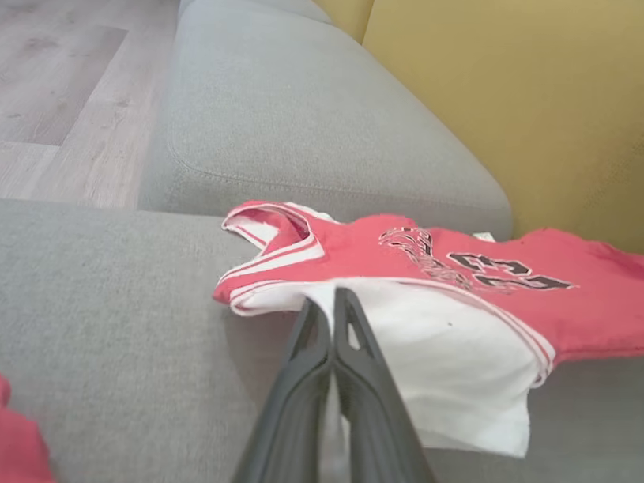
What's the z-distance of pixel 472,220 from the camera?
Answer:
Maybe 58.3 cm.
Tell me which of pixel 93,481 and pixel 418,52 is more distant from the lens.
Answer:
Pixel 418,52, by depth.
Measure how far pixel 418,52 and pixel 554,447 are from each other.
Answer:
About 103.6 cm apart.
